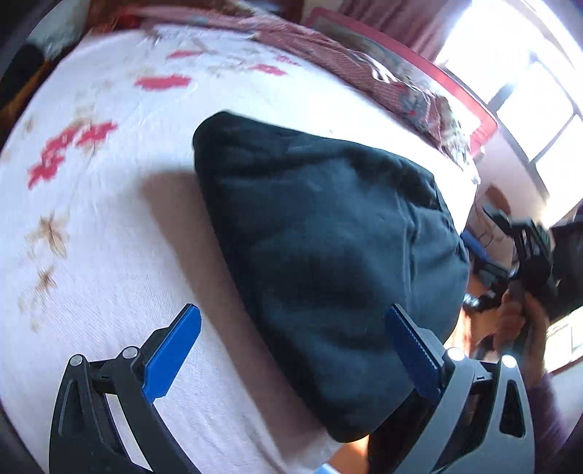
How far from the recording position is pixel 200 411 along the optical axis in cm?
12.2

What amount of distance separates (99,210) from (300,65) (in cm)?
81.2

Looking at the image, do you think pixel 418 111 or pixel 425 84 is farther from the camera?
pixel 425 84

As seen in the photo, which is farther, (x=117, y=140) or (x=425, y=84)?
(x=425, y=84)

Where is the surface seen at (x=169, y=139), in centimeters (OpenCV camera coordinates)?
(-14.6, -12.8, 22.4)

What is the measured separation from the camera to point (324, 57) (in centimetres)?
67.8

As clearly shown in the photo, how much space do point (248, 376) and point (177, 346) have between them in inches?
3.66

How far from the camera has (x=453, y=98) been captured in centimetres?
90.3

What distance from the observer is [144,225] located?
17.0cm

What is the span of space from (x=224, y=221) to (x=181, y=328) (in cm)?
10.1

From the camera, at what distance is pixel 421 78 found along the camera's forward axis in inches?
38.22

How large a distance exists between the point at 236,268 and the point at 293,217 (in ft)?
0.191

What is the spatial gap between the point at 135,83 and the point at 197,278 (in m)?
0.395

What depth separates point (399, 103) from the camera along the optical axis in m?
0.634

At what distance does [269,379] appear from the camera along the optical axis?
6.07 inches

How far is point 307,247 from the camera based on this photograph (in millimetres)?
161

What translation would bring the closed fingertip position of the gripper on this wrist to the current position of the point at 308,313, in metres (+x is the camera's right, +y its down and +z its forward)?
(0.014, 0.013, 0.021)

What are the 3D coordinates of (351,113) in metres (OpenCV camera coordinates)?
(0.161, -0.345, 0.501)

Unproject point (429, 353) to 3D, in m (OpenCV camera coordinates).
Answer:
(0.051, 0.039, 0.064)

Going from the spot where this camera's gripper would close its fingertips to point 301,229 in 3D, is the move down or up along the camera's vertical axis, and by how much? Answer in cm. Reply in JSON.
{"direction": "up", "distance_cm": 4.6}

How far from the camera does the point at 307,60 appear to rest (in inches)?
27.59

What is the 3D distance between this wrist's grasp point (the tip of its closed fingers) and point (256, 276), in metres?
0.038

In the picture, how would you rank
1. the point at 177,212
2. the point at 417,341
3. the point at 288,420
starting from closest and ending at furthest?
the point at 417,341, the point at 288,420, the point at 177,212

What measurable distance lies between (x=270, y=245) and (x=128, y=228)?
0.426 feet

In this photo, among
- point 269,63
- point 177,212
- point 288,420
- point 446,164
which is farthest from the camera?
point 446,164

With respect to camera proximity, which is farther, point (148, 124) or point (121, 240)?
point (148, 124)

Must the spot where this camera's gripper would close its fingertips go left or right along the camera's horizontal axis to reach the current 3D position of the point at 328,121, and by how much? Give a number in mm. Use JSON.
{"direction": "right", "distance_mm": 80}
